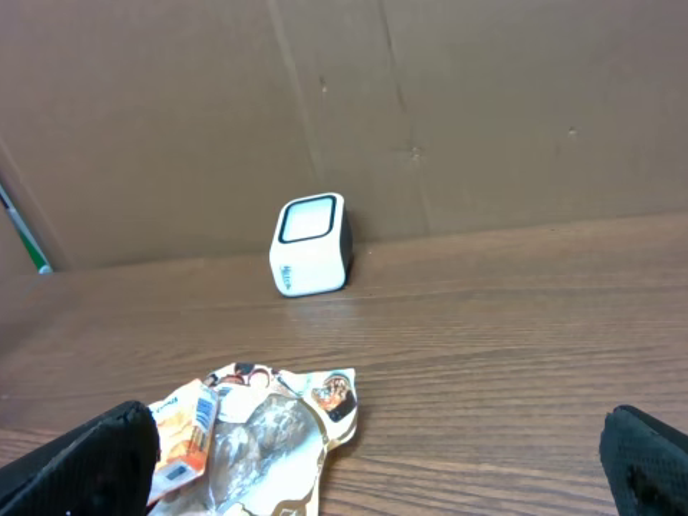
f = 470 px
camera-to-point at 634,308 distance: 38.4 cm
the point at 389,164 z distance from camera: 62.2 cm
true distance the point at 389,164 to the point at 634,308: 35.0 cm
